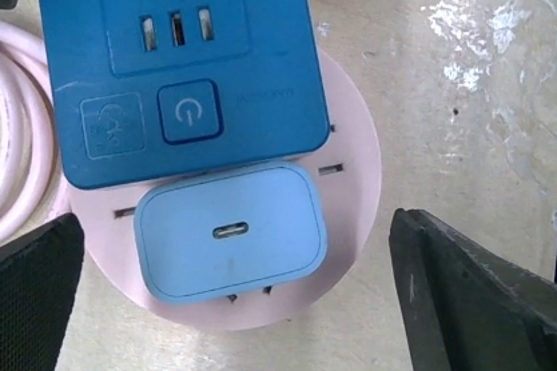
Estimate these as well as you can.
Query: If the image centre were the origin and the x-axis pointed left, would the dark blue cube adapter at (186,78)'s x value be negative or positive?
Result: positive
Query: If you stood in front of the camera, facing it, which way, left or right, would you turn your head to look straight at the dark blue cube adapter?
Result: right
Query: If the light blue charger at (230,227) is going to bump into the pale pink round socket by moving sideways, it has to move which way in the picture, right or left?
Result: right
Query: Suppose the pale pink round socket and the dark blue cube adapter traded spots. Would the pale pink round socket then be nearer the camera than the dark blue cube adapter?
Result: yes
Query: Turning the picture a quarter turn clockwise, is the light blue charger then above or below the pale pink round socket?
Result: above
